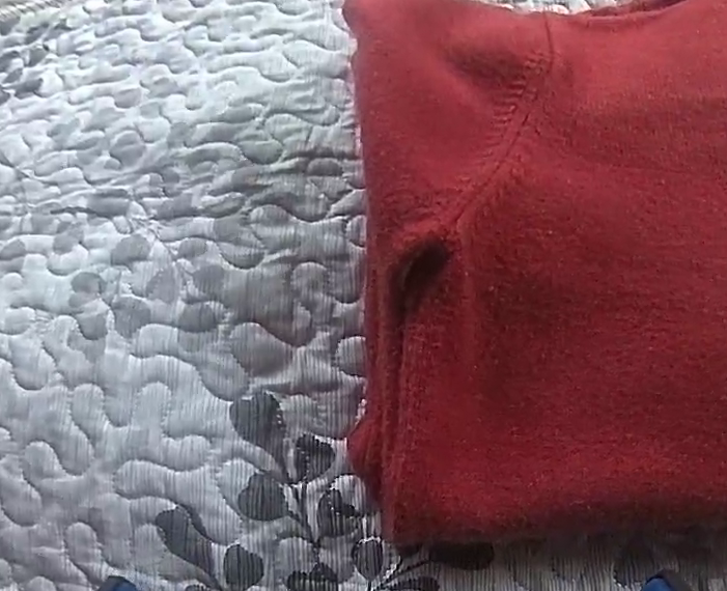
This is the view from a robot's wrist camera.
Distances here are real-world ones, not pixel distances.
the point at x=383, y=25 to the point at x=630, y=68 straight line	13.1 centimetres
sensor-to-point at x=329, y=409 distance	29.6 centimetres
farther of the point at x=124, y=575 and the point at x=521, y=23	the point at x=521, y=23
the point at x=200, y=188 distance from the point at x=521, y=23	20.0 centimetres
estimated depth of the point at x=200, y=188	34.8 centimetres
